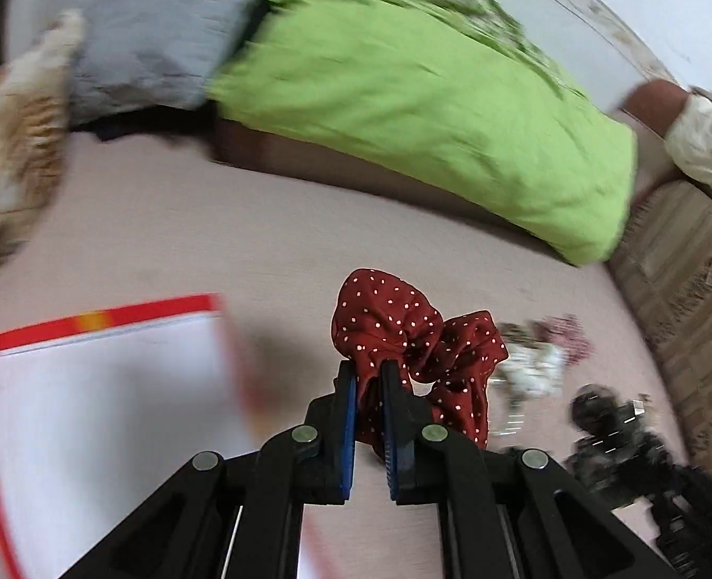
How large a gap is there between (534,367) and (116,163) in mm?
625

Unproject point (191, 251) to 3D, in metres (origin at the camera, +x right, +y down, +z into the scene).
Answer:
(-0.180, -0.041, 0.320)

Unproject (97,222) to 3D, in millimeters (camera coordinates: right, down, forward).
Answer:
(-321, -81, 298)

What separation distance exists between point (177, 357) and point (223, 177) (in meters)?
0.29

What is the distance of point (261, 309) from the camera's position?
0.992ft

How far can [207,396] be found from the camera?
0.753 ft

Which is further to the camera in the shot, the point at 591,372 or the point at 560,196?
the point at 560,196

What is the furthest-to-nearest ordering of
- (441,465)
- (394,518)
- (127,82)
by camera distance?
1. (127,82)
2. (394,518)
3. (441,465)

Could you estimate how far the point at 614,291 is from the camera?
539mm

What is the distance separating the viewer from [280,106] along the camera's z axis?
1.095 feet

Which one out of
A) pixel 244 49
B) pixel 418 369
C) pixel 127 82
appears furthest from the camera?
pixel 244 49

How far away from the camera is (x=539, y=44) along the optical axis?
51.4 centimetres

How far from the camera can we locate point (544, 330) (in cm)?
36.8

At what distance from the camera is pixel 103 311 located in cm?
21.9

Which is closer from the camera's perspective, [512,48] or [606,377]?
[606,377]

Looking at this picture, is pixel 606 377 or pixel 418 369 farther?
pixel 606 377

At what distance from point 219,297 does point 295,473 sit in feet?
0.85

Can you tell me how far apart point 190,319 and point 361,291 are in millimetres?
207

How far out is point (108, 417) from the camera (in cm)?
18.3

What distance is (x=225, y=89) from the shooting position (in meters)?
0.33

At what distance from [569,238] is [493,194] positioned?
178 millimetres

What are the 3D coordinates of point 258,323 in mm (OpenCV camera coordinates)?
(-91, 32, 291)

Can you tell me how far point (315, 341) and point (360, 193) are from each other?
27.0cm
